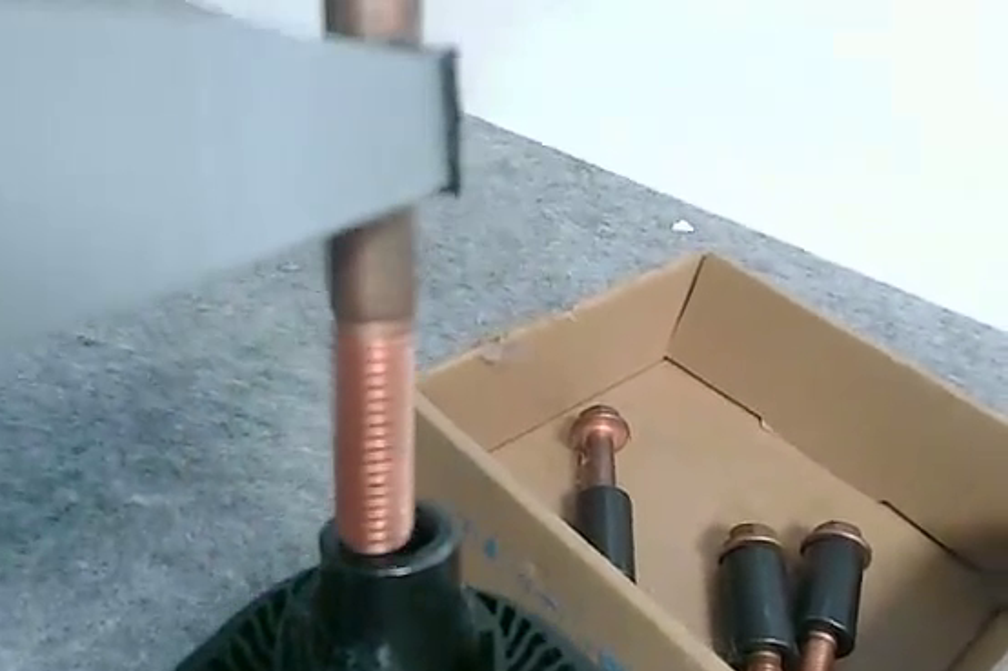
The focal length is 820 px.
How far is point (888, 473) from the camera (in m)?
0.286
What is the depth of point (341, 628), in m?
0.103
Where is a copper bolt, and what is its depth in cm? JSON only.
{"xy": [601, 431], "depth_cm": 28.2}
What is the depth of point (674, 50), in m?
0.420
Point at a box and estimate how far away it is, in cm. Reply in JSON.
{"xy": [766, 417], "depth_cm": 31.6}
